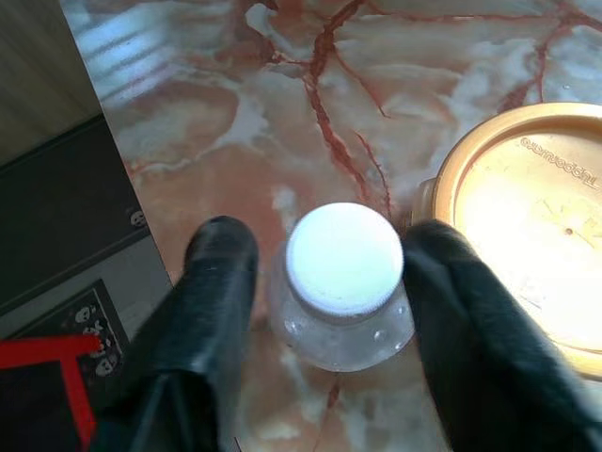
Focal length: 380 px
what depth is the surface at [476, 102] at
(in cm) about 25.6 centimeters
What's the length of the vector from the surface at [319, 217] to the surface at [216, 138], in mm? about 193 millimeters
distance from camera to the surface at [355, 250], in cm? about 9.3 centimeters
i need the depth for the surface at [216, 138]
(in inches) about 10.6 inches
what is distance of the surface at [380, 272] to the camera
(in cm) about 9.1 centimeters
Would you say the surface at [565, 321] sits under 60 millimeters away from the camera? nope
